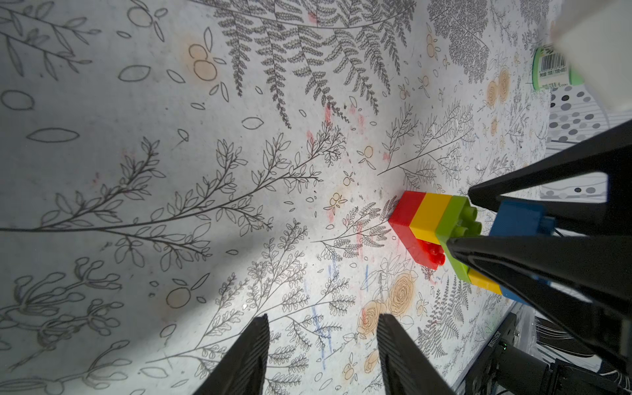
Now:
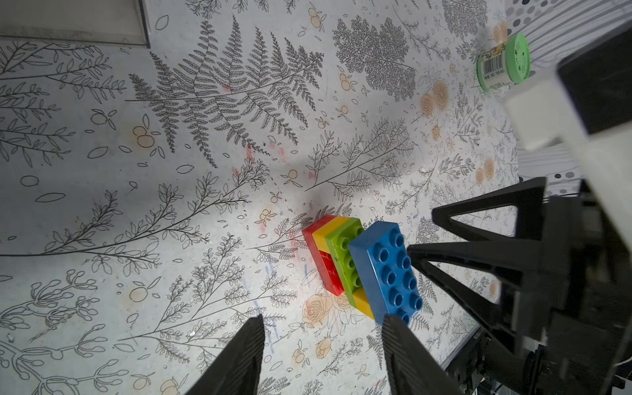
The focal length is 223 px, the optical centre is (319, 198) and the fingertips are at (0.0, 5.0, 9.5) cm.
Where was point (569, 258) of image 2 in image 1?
out of view
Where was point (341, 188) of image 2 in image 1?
[410, 176]
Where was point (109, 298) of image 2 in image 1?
[137, 303]
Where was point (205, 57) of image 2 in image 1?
out of view
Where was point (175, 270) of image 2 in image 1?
[228, 264]
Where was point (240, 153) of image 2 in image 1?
[318, 113]
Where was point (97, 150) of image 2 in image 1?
[134, 69]
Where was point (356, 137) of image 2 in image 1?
[431, 117]
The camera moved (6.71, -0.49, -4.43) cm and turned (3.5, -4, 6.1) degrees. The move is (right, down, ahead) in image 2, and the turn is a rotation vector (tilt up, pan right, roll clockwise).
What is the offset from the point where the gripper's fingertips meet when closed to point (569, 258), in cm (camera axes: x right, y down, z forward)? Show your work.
Match in image 1: out of view, so can't triangulate
Estimated depth ≈ 11.0 cm
Right of the camera ≈ 12.4 cm
Down from the camera ≈ 2.8 cm
Offset = (right, down, depth) - fingertips = (12.4, 2.8, 11.0) - (0.0, 5.0, 9.5) = (12.4, -2.2, 1.5) cm
Between the fingers? no
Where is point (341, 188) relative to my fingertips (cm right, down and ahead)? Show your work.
Match in image 1: (410, 176)
Lens distortion: small
Corrected for the turn = (410, 176) rotated by (-3.5, 4, -6.1) degrees = (426, 179)
Shift in x = 426 - 341 = 85 px
Pixels from centre = 426 - 319 = 107 px
Depth = (focal length · move right - pixels from centre · move ahead) / shift = (223 · 6.71 - 107 · (-4.43)) / 85 = (1496.33 - (-474.01)) / 85 = 1970.34 / 85 = 23.2 cm
Right of the camera = (x - centre x) · depth / focal length = (341 - 319) · 23.2 / 223 = 2.3 cm
Down from the camera = (y - centre y) · depth / focal length = (188 - 198) · 23.2 / 223 = -1.0 cm
Offset = (right, down, depth) - fingertips = (2.3, -1.0, 23.2) - (0.0, 5.0, 9.5) = (2.3, -6.0, 13.7) cm
Between the fingers? no
